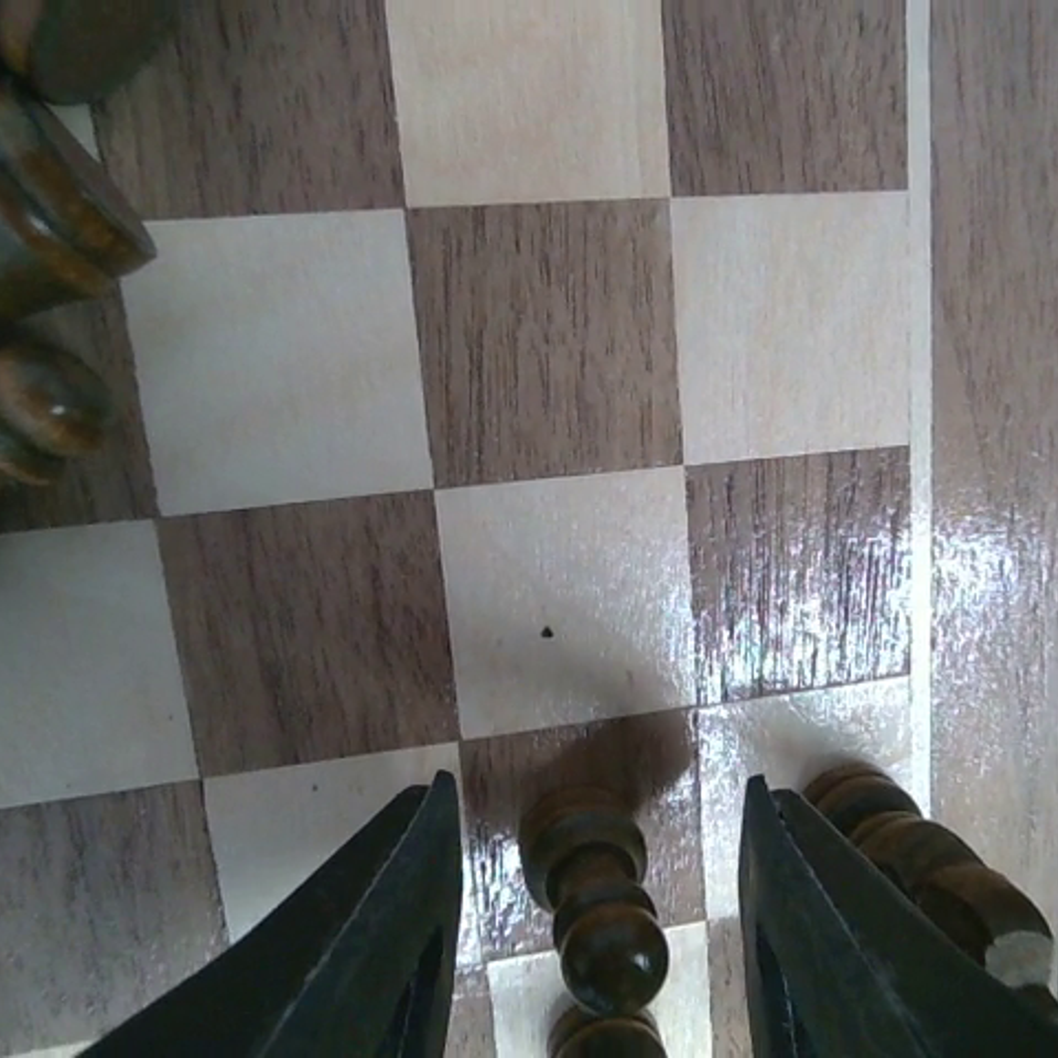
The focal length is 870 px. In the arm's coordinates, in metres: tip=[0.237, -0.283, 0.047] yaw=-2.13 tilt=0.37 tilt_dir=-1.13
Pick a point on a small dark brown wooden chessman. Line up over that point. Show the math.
Small dark brown wooden chessman: pixel (583, 847)
Where the gripper would land: (600, 824)
Offset right in the picture ~ -0.001 m
Offset up in the picture ~ -0.004 m
Picture right, in the arm's axes = (cos(yaw), sin(yaw)) = (cos(-2.13), sin(-2.13)) = (-0.531, -0.848)
Picture up, in the arm's axes = (-sin(yaw), cos(yaw)) = (0.848, -0.531)
Move = offset right * picture right + offset up * picture up = -0.001 * (-0.531, -0.848) + (-0.004) * (0.848, -0.531) = (-0.003, 0.003) m
Target = tip + move = (0.237, -0.283) + (-0.003, 0.003) = (0.234, -0.280) m
Length of the move = sqrt((-0.003)**2 + 0.003**2) = 0.004 m
Lined up before moving (within 0.02 m)? 0.004 < 0.02, so yes
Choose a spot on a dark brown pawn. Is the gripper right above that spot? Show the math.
Dark brown pawn: pixel (9, 221)
Where the gripper would land: (600, 824)
Offset right in the picture ~ -0.052 m
Offset up in the picture ~ 0.062 m
Picture right, in the arm's axes = (cos(yaw), sin(yaw)) = (cos(-2.13), sin(-2.13)) = (-0.531, -0.848)
Picture up, in the arm's axes = (-sin(yaw), cos(yaw)) = (0.848, -0.531)
Move = offset right * picture right + offset up * picture up = -0.052 * (-0.531, -0.848) + 0.062 * (0.848, -0.531) = (0.080, 0.011) m
Target = tip + move = (0.237, -0.283) + (0.080, 0.011) = (0.317, -0.272) m
Length of the move = sqrt(0.080**2 + 0.011**2) = 0.081 m
Lined up (within 0.02 m)? 0.081 >= 0.02, so no
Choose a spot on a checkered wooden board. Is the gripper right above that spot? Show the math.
Checkered wooden board: pixel (503, 472)
Where the gripper would land: (600, 824)
Offset right in the picture ~ -0.009 m
Offset up in the picture ~ 0.039 m
Picture right, in the arm's axes = (cos(yaw), sin(yaw)) = (cos(-2.13), sin(-2.13)) = (-0.531, -0.848)
Picture up, in the arm's axes = (-sin(yaw), cos(yaw)) = (0.848, -0.531)
Move = offset right * picture right + offset up * picture up = -0.009 * (-0.531, -0.848) + 0.039 * (0.848, -0.531) = (0.038, -0.013) m
Target = tip + move = (0.237, -0.283) + (0.038, -0.013) = (0.275, -0.296) m
Length of the move = sqrt(0.038**2 + (-0.013)**2) = 0.040 m
Lined up (within 0.02 m)? 0.040 >= 0.02, so no
